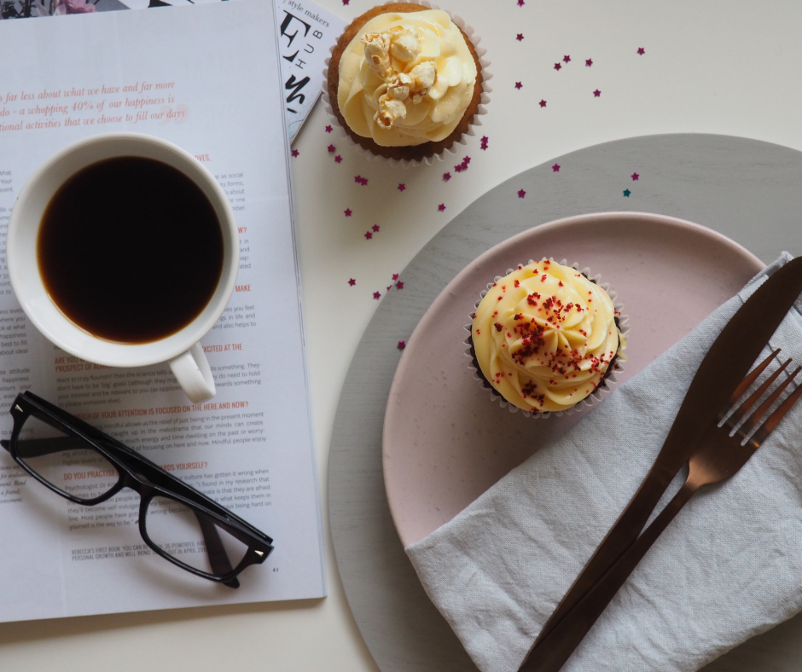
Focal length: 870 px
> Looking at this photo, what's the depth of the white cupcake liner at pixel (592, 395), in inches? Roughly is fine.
roughly 15 inches
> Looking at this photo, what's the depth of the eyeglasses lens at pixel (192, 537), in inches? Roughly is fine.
roughly 16 inches
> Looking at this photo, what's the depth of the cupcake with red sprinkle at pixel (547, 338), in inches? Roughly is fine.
roughly 13 inches
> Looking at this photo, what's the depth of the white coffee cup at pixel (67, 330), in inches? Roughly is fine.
roughly 14 inches
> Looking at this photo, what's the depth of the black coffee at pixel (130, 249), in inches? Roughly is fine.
roughly 15 inches
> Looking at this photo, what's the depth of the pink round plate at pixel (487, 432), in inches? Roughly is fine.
roughly 16 inches
